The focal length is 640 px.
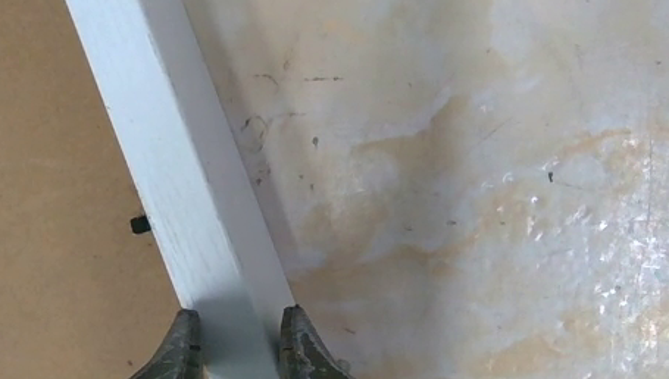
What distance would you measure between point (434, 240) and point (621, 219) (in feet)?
0.133

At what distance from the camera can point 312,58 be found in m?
0.159

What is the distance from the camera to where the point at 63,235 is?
0.549ft

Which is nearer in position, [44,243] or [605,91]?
[605,91]

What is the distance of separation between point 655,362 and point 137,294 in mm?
127

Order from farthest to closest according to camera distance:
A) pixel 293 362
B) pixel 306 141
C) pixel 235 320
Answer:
1. pixel 306 141
2. pixel 235 320
3. pixel 293 362

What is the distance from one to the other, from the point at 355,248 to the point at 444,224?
0.89 inches

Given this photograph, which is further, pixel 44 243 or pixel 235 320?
pixel 44 243

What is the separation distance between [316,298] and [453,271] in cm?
3.5

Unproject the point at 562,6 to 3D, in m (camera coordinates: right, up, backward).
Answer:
(0.049, 0.039, -0.146)

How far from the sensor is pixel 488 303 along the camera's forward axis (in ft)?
0.506

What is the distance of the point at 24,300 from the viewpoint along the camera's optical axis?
170 mm

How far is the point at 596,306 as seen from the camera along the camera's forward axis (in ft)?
0.489

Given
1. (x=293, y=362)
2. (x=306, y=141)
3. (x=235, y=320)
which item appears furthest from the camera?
(x=306, y=141)

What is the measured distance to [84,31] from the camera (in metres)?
0.144

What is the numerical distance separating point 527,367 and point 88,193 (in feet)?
0.393

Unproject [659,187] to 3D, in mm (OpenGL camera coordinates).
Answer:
(69, 0, -144)

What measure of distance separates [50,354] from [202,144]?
0.080 metres

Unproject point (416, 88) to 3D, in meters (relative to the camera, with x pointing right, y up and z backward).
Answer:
(0.019, 0.023, -0.154)

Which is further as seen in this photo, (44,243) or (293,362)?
(44,243)

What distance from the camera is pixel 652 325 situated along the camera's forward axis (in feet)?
0.481

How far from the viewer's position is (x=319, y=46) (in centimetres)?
15.8

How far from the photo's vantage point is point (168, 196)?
0.465 feet
